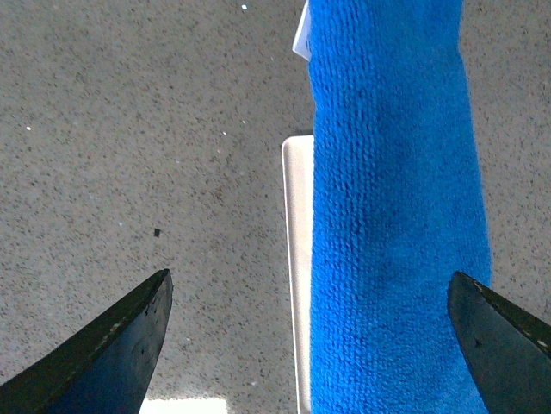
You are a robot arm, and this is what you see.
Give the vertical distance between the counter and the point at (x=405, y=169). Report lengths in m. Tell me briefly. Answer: It's 0.161 m up.
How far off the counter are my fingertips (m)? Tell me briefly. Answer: The tips are 0.192 m up.
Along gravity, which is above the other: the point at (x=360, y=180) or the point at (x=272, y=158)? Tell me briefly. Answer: The point at (x=360, y=180) is higher.
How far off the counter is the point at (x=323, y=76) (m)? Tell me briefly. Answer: Its height is 0.168 m.
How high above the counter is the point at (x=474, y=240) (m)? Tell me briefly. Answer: Its height is 0.136 m.
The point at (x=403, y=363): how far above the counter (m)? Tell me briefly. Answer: Its height is 0.162 m.
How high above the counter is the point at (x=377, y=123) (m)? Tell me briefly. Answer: Its height is 0.168 m.
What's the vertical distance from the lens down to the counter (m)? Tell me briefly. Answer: It's 0.295 m up.
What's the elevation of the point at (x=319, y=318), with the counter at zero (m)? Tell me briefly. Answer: Its height is 0.160 m.
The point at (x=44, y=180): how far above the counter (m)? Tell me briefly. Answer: It's 0.000 m up.
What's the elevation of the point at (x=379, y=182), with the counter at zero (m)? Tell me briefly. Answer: Its height is 0.167 m.
